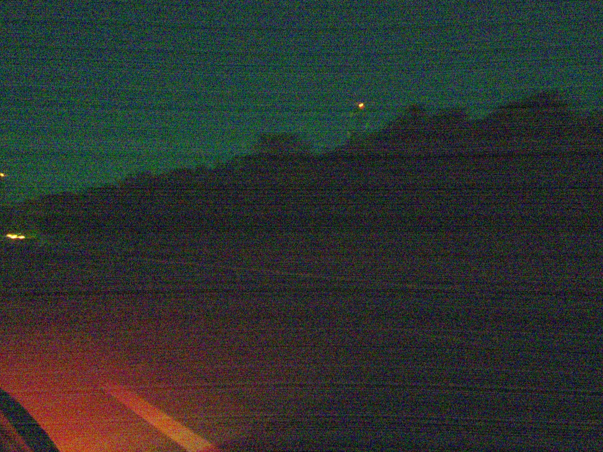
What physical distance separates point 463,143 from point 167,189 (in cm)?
4846

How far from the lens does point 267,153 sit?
56.4 m

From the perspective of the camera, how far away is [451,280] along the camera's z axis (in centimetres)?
954

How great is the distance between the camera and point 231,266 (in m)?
14.2

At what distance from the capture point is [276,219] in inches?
2303

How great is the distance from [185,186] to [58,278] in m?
55.3

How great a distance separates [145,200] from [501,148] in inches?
2624

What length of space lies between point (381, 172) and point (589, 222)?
71.6 ft

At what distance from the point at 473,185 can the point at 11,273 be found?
45.1 metres

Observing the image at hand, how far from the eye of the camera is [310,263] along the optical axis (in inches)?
508

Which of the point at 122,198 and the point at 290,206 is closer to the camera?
the point at 290,206

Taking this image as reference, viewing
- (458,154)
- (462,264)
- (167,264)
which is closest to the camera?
(462,264)

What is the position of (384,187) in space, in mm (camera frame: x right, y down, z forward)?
(9547, -4317, 42868)

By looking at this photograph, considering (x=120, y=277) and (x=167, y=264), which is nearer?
(x=120, y=277)

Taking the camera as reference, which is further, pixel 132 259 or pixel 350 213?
pixel 350 213

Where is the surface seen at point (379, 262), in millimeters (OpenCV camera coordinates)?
(2334, 1076, 11197)

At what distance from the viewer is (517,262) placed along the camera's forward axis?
28.4 feet

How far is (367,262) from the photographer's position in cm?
1148

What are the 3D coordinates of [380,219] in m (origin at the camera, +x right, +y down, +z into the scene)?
(8.75, -0.68, 41.09)

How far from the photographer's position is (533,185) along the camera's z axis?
101 ft

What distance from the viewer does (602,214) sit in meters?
29.8

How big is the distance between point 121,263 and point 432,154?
31.6 m

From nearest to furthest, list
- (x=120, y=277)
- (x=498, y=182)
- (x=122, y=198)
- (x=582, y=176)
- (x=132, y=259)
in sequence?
(x=120, y=277) → (x=132, y=259) → (x=582, y=176) → (x=498, y=182) → (x=122, y=198)
